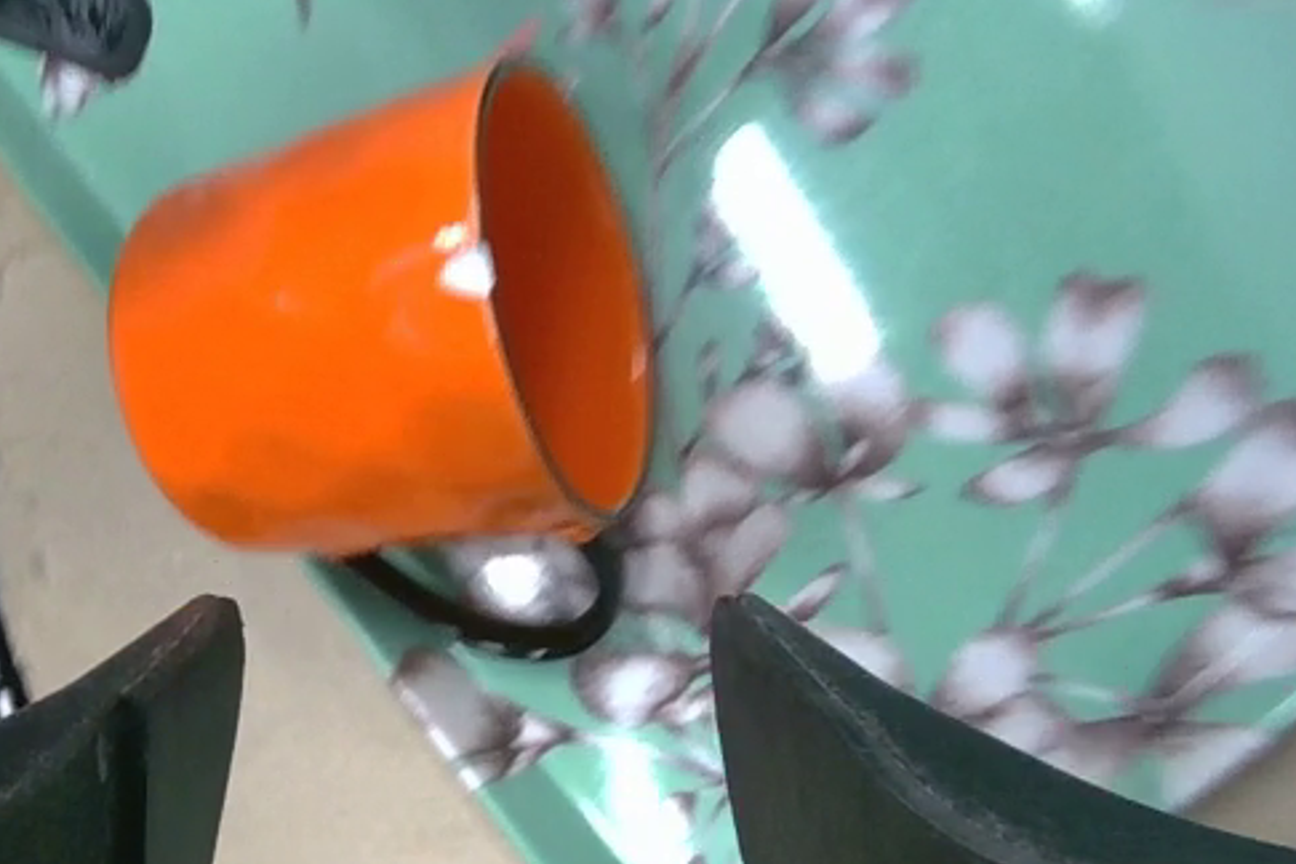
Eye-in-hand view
(1) For my lab report, what is the width of the mug at x=377, y=316 (centimetres)? Number only.
Solution: 10.9
(2) need distance the green floral tray at x=1100, y=124 to the mug at x=377, y=316
(in centimetres) Number only.
Solution: 15.5
(3) Please tell me whether the mug at x=377, y=316 or the green floral tray at x=1100, y=124 is farther from the camera.
Solution: green floral tray
